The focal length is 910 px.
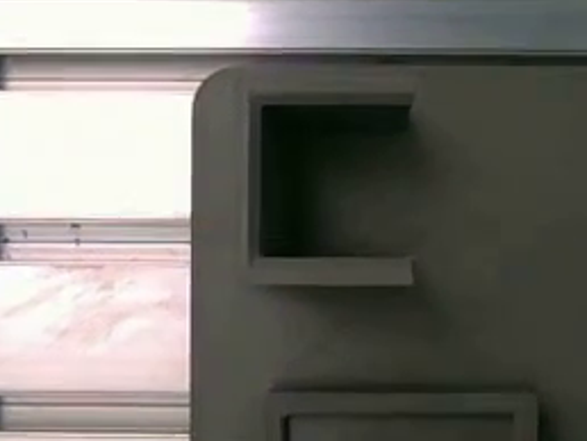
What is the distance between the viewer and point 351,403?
0.625 ft

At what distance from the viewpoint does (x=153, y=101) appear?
8.41 inches

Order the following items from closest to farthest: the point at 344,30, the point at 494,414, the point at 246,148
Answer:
the point at 246,148 < the point at 494,414 < the point at 344,30

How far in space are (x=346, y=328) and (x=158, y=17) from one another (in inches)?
3.34

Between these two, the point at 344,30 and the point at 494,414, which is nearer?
the point at 494,414

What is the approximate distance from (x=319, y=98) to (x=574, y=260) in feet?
0.24

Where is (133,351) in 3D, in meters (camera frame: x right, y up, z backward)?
(-0.037, -0.030, -0.213)

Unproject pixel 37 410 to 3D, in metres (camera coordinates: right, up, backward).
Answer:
(-0.060, -0.044, -0.215)

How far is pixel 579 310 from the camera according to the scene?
19.9 cm

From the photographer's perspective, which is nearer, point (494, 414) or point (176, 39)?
point (494, 414)

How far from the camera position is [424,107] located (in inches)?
8.02

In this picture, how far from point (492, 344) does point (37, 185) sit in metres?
0.11

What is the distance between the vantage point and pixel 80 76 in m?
0.22

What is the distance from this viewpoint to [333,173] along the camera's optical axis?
0.670 ft

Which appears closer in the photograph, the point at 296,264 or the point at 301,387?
the point at 296,264

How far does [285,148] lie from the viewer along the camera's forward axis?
197 millimetres

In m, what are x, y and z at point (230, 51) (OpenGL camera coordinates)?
(-0.014, 0.040, -0.213)

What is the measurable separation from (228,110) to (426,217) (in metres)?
0.05

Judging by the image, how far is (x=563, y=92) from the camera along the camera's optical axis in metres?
0.20

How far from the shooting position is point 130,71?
21.6cm

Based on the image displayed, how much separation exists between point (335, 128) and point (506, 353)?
0.06m

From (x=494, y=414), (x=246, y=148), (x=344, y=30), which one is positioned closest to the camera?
(x=246, y=148)
